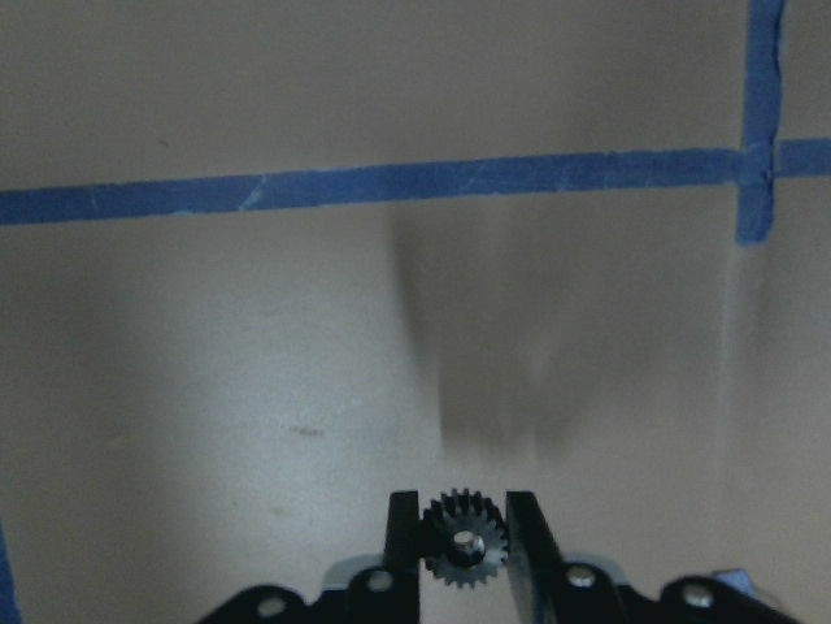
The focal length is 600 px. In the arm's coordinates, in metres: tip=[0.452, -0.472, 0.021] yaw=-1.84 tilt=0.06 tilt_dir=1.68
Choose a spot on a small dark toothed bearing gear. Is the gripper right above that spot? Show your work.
Small dark toothed bearing gear: at (465, 540)
Going straight down, the gripper lands at: (462, 529)
Offset right in the image ≈ 0.001 m
Offset up in the image ≈ 0.000 m
Image right, in the arm's axes = (cos(yaw), sin(yaw)) = (cos(-1.84), sin(-1.84)) = (-0.266, -0.964)
Image up, in the arm's axes = (-sin(yaw), cos(yaw)) = (0.964, -0.266)
Move = offset right × image right + offset up × image up = 0.001 × (-0.266, -0.964) + 0.000 × (0.964, -0.266) = (0.000, -0.001) m
Goal = tip + move = (0.452, -0.472) + (0.000, -0.001) = (0.452, -0.473) m
Length of the move = √(0.000² + (-0.001)²) = 0.001 m
Lined up (within 0.02 m)? 0.001 < 0.02, so yes
